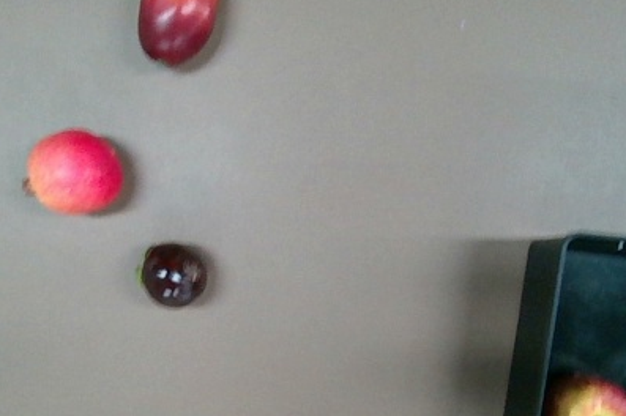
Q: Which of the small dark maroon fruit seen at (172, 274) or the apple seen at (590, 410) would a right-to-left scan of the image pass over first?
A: The apple.
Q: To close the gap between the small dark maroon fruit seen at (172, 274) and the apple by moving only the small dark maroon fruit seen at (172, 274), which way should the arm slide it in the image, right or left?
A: Right.
